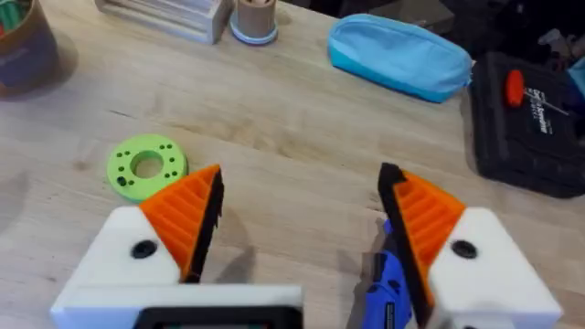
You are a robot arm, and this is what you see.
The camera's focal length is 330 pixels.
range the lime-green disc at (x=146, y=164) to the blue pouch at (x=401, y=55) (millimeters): 406
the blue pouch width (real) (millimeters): 104
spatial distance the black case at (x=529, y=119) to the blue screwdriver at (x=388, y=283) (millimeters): 352
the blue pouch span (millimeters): 241
